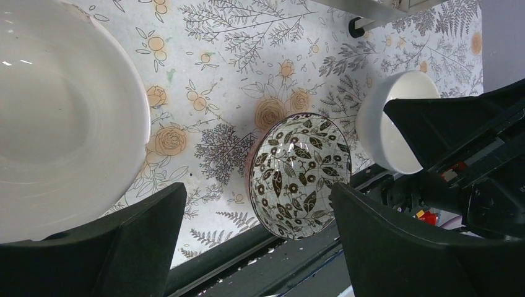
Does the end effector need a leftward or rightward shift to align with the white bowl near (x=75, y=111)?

left

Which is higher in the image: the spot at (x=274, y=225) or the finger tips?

the finger tips

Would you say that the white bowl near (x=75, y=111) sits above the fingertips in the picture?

yes

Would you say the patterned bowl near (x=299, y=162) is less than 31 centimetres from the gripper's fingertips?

yes

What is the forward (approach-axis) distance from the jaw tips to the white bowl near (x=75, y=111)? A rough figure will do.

roughly 0.05 metres

